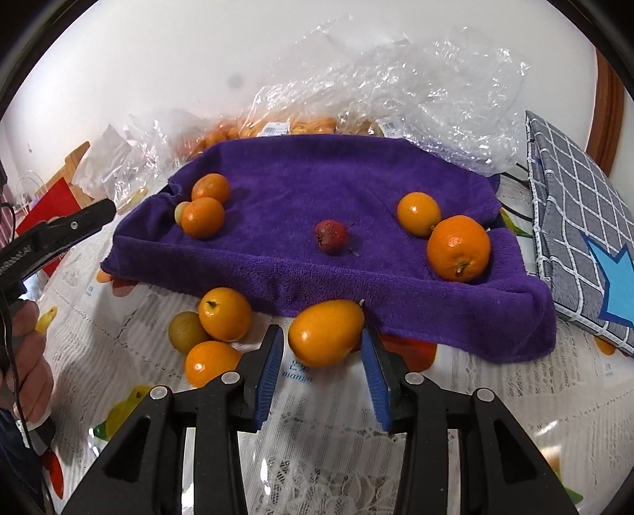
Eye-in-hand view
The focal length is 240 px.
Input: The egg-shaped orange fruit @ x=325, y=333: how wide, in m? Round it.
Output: around 0.04 meters
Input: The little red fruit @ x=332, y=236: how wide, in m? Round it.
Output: around 0.02 meters
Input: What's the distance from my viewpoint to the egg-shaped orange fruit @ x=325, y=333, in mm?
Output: around 109 millimeters
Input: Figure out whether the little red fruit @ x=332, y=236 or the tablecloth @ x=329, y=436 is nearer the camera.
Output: the tablecloth
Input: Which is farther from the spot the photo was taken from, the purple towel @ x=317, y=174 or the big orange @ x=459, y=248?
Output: the purple towel
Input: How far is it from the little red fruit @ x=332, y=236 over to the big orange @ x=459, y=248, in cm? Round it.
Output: around 8 centimeters
